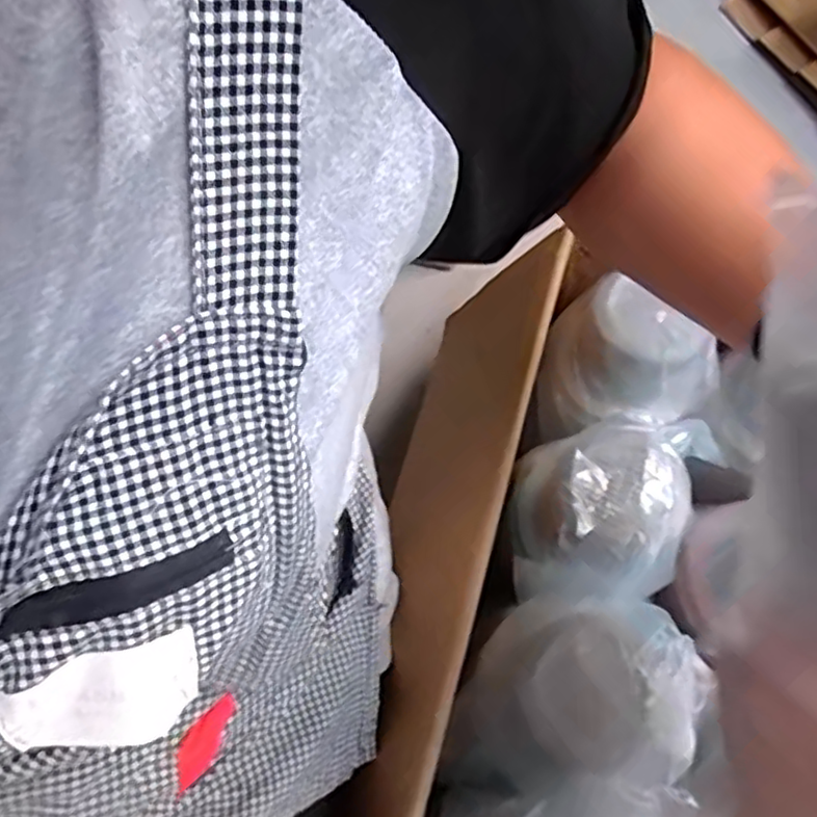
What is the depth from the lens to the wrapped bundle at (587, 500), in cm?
51.7
